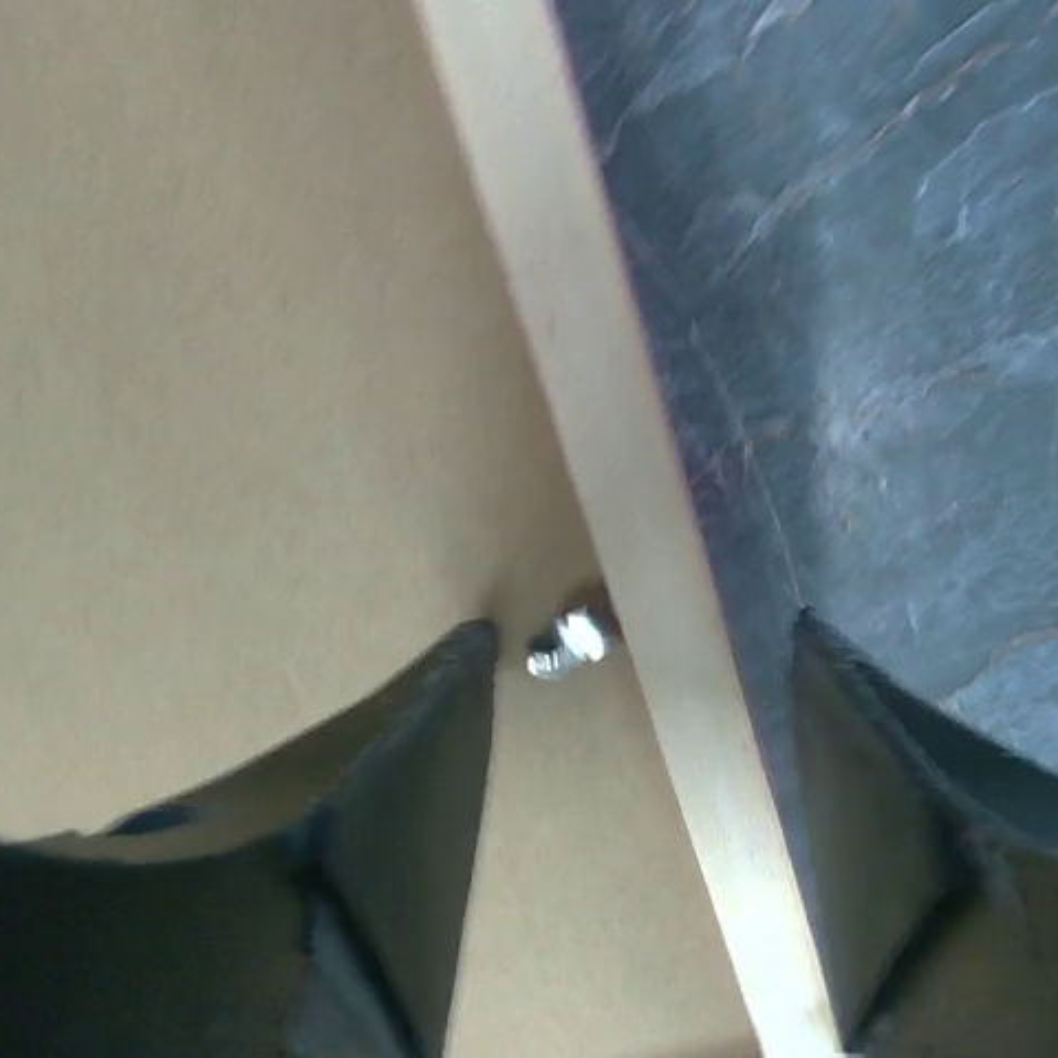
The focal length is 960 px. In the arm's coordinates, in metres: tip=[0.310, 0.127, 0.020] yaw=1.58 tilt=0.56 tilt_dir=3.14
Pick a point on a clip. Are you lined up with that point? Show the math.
Clip: at (569, 640)
Spot straight below the gripper: (641, 629)
Error right in the image ≈ -0.012 m
Error up in the image ≈ -0.003 m
Image right, in the arm's axes = (cos(yaw), sin(yaw)) = (cos(1.58), sin(1.58)) = (-0.009, 1.000)
Image up, in the arm's axes = (-sin(yaw), cos(yaw)) = (-1.000, -0.009)
Move = error right · image right + error up · image up = -0.012 · (-0.009, 1.000) + (-0.003) · (-1.000, -0.009) = (0.003, -0.012) m
New position = tip + move = (0.310, 0.127) + (0.003, -0.012) = (0.313, 0.115) m
Length of the move = √(0.003² + (-0.012)²) = 0.012 m
Lined up (within 0.02 m)? 0.012 < 0.02, so yes
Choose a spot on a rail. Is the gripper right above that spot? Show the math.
Rail: at (571, 309)
Spot straight below the gripper: (641, 629)
Error right in the image ≈ -0.011 m
Error up in the image ≈ 0.050 m
Image right, in the arm's axes = (cos(yaw), sin(yaw)) = (cos(1.58), sin(1.58)) = (-0.009, 1.000)
Image up, in the arm's axes = (-sin(yaw), cos(yaw)) = (-1.000, -0.009)
Move = error right · image right + error up · image up = -0.011 · (-0.009, 1.000) + 0.050 · (-1.000, -0.009) = (-0.050, -0.011) m
New position = tip + move = (0.310, 0.127) + (-0.050, -0.011) = (0.260, 0.116) m
Length of the move = √((-0.050)² + (-0.011)²) = 0.051 m
Lined up (within 0.02 m)? 0.051 ≥ 0.02, so no
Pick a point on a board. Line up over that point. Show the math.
Board: at (98, 375)
Spot straight below the gripper: (641, 629)
Error right in the image ≈ -0.084 m
Error up in the image ≈ 0.040 m
Image right, in the arm's axes = (cos(yaw), sin(yaw)) = (cos(1.58), sin(1.58)) = (-0.009, 1.000)
Image up, in the arm's axes = (-sin(yaw), cos(yaw)) = (-1.000, -0.009)
Move = error right · image right + error up · image up = -0.084 · (-0.009, 1.000) + 0.040 · (-1.000, -0.009) = (-0.039, -0.084) m
New position = tip + move = (0.310, 0.127) + (-0.039, -0.084) = (0.271, 0.043) m
Length of the move = √((-0.039)² + (-0.084)²) = 0.093 m
Lined up before moving (within 0.02 m)? 0.093 ≥ 0.02, so no
